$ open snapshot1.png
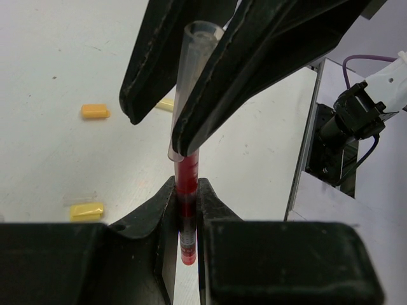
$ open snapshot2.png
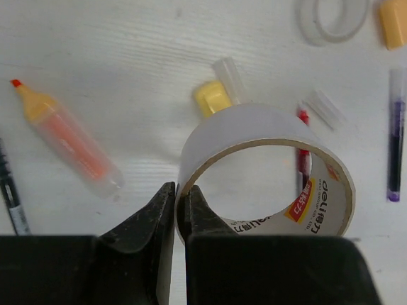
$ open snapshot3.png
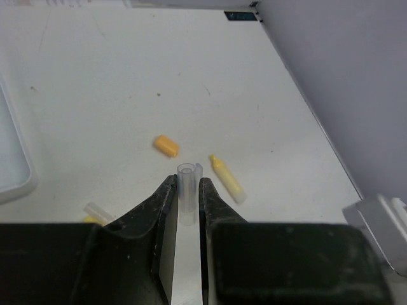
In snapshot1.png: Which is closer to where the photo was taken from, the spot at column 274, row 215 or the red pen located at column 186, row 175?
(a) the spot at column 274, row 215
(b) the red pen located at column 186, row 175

(b)

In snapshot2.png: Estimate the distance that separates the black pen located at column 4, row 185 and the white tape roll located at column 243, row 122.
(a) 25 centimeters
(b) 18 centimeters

(b)

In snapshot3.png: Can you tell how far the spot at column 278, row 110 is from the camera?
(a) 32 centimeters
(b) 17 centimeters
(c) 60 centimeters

(c)

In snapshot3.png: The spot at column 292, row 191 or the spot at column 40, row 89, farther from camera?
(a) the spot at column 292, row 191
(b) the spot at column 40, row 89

(a)

